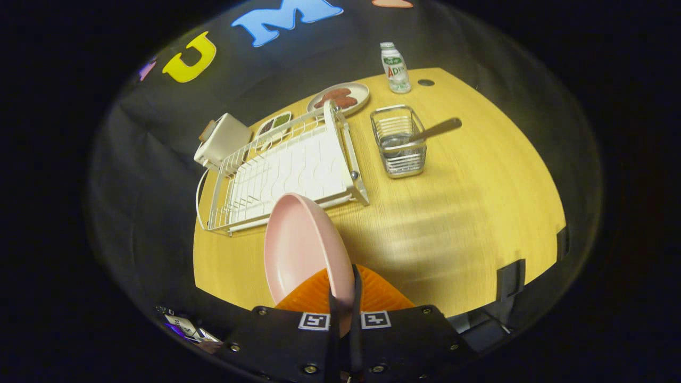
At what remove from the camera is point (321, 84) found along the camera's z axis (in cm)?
54.2

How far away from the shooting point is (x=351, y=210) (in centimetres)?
31.1

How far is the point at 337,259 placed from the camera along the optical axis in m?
0.112

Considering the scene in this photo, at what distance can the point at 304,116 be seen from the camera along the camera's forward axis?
0.362 metres

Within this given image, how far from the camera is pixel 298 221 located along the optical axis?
0.728 feet

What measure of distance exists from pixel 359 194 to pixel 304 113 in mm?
449

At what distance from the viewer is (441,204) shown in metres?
0.253

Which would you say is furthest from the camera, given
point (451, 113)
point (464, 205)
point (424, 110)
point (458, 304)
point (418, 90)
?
point (418, 90)

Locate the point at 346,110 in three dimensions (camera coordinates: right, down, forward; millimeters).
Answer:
(0, -265, 404)

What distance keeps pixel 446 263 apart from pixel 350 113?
1.461ft

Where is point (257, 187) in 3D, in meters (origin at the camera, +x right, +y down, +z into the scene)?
(-0.242, -0.035, 0.432)

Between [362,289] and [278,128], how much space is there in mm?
429

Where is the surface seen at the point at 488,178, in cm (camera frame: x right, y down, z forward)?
(25.4, -4.0, 23.3)

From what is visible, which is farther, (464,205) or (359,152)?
(359,152)

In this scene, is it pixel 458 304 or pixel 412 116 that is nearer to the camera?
pixel 458 304

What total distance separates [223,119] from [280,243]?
0.553 metres

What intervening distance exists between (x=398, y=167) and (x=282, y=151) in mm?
330

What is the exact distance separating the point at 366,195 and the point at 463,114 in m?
0.338

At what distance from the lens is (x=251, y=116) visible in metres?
0.629

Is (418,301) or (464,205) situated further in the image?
(464,205)

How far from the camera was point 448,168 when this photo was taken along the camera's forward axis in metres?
0.272

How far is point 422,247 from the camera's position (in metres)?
0.237

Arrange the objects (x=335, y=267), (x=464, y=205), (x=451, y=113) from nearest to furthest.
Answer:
(x=335, y=267) → (x=464, y=205) → (x=451, y=113)
